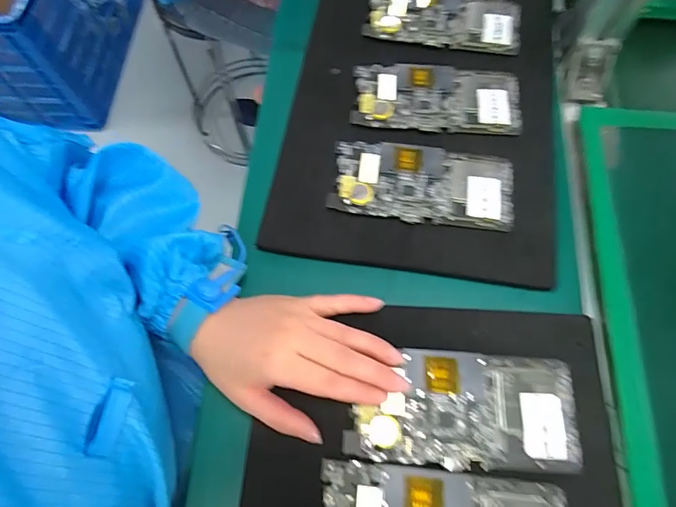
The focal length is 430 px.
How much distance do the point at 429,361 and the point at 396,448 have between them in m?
0.062

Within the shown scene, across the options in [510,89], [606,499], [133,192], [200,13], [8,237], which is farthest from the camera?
[200,13]

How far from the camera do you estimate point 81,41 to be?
1.131 m

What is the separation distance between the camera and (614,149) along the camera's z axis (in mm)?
386

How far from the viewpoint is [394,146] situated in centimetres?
38.5

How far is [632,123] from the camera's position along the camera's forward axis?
39.0cm

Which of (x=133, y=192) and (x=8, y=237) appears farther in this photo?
(x=133, y=192)

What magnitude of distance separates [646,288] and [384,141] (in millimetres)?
256

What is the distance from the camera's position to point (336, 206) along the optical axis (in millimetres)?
369

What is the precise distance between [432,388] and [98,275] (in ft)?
0.753

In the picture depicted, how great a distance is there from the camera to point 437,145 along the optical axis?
38.7cm

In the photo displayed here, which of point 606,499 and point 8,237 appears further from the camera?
point 606,499

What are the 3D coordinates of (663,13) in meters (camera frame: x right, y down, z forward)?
(0.329, -0.243, 0.431)

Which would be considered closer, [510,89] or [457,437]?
[457,437]

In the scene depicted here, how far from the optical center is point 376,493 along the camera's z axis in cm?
27.1

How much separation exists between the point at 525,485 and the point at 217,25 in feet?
2.697

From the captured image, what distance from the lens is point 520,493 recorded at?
276 millimetres

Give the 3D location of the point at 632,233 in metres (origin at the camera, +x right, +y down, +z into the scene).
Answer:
(0.256, -0.018, 0.370)

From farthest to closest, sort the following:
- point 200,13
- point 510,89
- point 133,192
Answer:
point 200,13 → point 510,89 → point 133,192

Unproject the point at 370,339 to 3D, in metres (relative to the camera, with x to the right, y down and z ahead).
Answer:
(0.023, 0.060, 0.299)

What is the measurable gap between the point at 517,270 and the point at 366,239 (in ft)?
0.416

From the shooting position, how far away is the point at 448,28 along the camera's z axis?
0.435 meters

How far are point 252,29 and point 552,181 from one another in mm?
606
